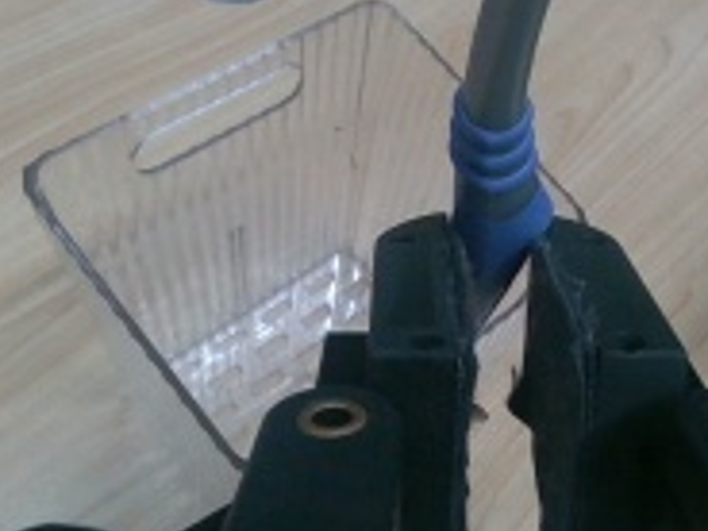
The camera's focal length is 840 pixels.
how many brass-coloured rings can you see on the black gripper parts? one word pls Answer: One
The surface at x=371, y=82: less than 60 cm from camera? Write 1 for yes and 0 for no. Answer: 1
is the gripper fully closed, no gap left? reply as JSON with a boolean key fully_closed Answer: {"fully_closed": false}
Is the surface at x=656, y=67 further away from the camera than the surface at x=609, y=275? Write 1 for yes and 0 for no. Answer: 1
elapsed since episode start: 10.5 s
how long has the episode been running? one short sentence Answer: The episode has been running for 10.5 s.
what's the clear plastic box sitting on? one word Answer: Table
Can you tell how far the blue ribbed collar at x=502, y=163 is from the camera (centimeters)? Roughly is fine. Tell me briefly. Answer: Close to 10 cm.
